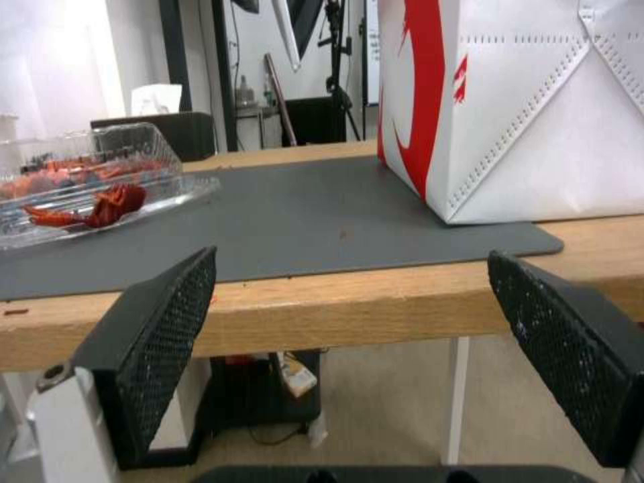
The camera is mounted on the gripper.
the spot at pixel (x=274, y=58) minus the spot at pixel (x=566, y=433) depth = 1620 mm
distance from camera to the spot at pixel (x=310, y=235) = 254 mm
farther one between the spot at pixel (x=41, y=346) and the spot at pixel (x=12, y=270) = The spot at pixel (x=12, y=270)
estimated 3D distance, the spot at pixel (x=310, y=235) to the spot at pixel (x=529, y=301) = 174 mm
